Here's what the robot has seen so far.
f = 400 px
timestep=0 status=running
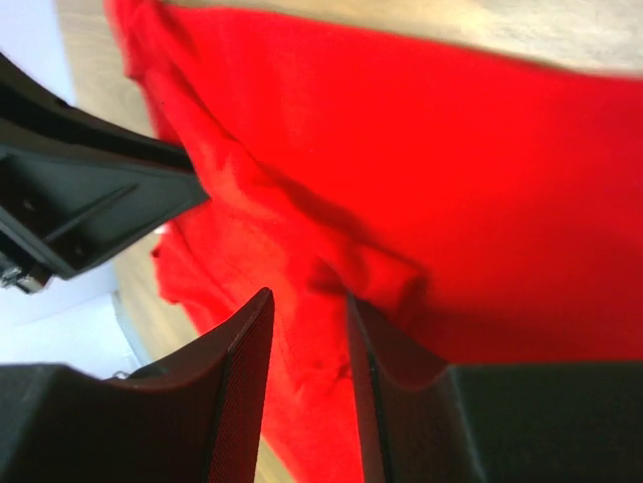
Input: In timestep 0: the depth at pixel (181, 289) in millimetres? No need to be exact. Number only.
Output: 277
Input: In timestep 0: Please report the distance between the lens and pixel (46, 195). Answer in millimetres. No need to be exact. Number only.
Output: 179
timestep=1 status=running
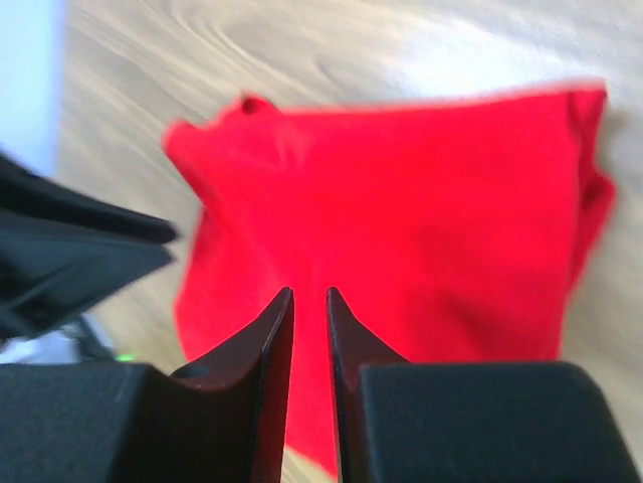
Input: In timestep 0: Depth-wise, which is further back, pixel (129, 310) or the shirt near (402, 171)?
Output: pixel (129, 310)
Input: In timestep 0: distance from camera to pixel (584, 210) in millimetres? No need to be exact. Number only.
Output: 82
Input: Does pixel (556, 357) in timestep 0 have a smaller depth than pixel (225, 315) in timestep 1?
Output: Yes
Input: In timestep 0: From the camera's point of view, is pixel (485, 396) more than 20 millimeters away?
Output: Yes
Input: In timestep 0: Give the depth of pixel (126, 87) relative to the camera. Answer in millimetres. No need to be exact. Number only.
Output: 316
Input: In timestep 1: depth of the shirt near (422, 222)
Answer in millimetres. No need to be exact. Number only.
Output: 173
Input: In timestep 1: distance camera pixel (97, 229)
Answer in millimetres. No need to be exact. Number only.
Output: 220
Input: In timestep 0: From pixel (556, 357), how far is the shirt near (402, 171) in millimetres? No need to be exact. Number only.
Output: 63
